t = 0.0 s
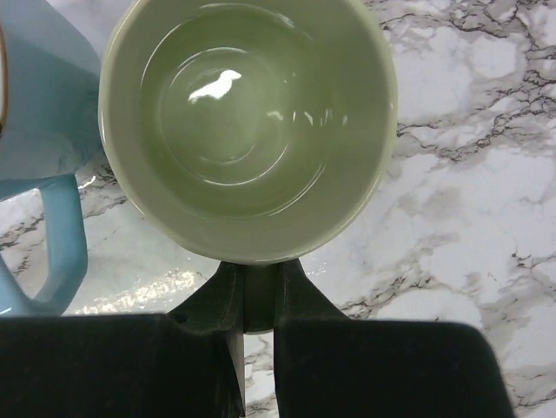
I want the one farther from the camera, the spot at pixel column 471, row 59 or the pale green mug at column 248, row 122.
Farther: the spot at pixel column 471, row 59
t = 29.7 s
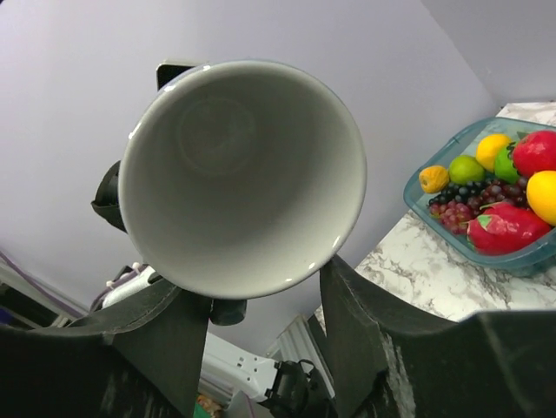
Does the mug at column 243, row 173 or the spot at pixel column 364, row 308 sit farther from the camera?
That's the mug at column 243, row 173.
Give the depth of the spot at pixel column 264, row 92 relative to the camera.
The camera is 10.5 centimetres from the spot at pixel column 264, row 92.
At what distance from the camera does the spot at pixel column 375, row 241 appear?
89.5 centimetres, roughly.
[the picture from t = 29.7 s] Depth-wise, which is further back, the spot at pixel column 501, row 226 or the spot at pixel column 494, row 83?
My answer is the spot at pixel column 494, row 83.
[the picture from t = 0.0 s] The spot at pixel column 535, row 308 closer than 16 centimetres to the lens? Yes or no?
no
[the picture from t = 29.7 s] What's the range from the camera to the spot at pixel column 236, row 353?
That's 57.5 centimetres.
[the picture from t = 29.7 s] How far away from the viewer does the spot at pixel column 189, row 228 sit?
11.7 centimetres or so.
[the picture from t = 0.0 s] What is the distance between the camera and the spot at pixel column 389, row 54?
Roughly 10.2 centimetres.
